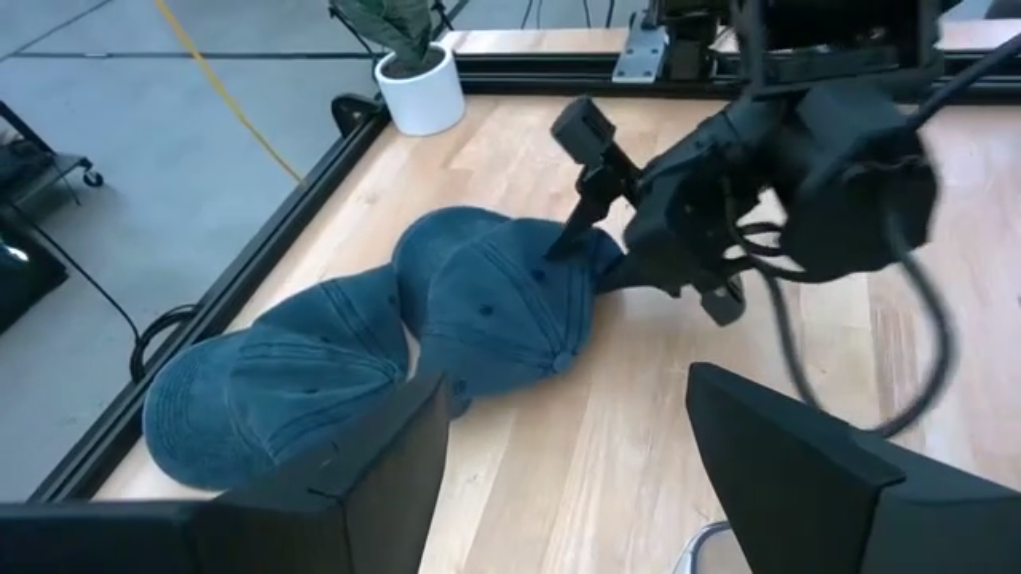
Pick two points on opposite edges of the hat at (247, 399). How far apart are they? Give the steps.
Physical span ≈ 19.7 cm
Edges: (149, 449), (399, 324)
Apparent span = √((399 − 149)² + (449 − 324)²) = 280 px
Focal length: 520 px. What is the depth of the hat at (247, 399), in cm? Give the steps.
Depth = focal length × physical span ÷ apparent span = 520 × 19.7 ÷ 280 = 36.6 cm
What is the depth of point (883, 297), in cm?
39.3
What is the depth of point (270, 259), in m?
0.533
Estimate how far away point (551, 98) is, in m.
0.655
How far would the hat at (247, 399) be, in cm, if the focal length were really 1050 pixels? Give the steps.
Depth = focal length × physical span ÷ apparent span = 1050 × 19.7 ÷ 280 = 73.9 cm
